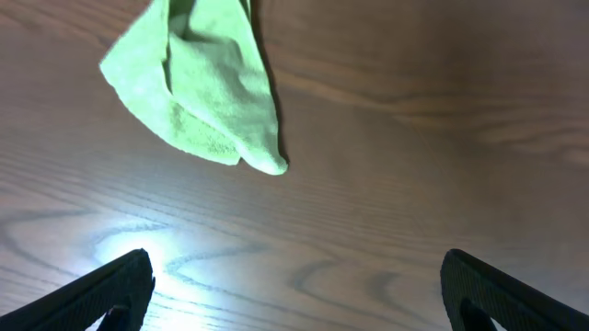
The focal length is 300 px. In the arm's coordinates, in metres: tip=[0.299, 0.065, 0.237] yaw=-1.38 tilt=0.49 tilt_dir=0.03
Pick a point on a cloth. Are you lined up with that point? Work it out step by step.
Cloth: pixel (182, 69)
Where the gripper would land: (274, 207)
Offset right in the picture ≈ -0.102 m
Offset up in the picture ≈ 0.152 m
Picture right, in the arm's axes = (cos(yaw), sin(yaw)) = (cos(-1.38), sin(-1.38)) = (0.190, -0.982)
Picture up, in the arm's axes = (-sin(yaw), cos(yaw)) = (0.982, 0.190)
Move = offset right × picture right + offset up × picture up = -0.102 × (0.190, -0.982) + 0.152 × (0.982, 0.190) = (0.130, 0.129) m
Target = tip + move = (0.299, 0.065) + (0.130, 0.129) = (0.429, 0.194) m
Length of the move = √(0.130² + 0.129²) = 0.183 m
Lined up (within 0.02 m)? 0.183 ≥ 0.02, so no
